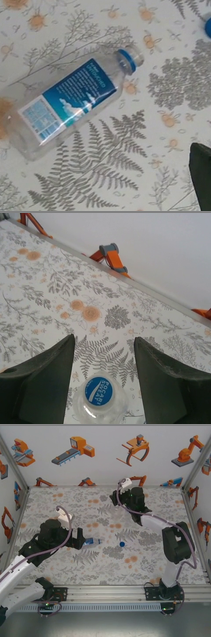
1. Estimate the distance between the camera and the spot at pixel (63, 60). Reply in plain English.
358 mm, roughly.
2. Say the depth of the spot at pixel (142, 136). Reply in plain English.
It's about 362 mm away.
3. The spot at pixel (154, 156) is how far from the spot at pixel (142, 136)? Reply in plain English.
I get 27 mm.
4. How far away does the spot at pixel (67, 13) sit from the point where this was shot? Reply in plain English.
About 367 mm from the camera.
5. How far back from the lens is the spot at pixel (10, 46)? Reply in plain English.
Around 349 mm.
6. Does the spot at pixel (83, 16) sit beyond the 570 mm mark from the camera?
No
